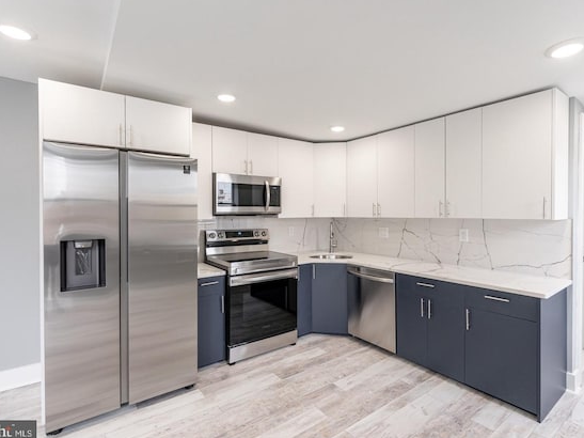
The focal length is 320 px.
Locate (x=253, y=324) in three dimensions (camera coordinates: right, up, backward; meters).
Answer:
(-0.36, -1.01, -3.07)

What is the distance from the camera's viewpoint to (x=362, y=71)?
2.08m

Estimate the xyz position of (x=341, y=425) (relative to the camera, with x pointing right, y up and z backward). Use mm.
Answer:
(333, -1387, -2127)

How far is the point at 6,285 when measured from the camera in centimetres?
260

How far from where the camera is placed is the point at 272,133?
12.2 feet

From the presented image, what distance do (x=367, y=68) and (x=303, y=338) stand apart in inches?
111

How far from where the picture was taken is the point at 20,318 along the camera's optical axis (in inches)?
105

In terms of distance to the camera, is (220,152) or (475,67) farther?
(220,152)

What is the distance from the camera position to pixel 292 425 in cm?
214

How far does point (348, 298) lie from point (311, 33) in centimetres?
269

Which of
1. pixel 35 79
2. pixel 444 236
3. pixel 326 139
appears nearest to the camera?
pixel 35 79

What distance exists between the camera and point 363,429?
2081 mm

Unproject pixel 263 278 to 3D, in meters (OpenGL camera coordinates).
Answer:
(-0.27, -0.57, -3.07)

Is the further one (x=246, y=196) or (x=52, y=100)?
(x=246, y=196)

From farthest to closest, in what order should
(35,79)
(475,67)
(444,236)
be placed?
(444,236), (35,79), (475,67)

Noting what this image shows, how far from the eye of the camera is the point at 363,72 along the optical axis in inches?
82.5

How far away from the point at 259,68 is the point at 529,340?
2.57 metres

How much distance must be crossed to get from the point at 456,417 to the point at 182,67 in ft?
9.89

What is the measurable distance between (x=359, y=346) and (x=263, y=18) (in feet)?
10.1

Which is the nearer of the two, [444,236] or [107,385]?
[107,385]

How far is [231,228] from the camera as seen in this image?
11.7ft

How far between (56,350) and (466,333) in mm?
2902

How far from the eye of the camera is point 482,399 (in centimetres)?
237
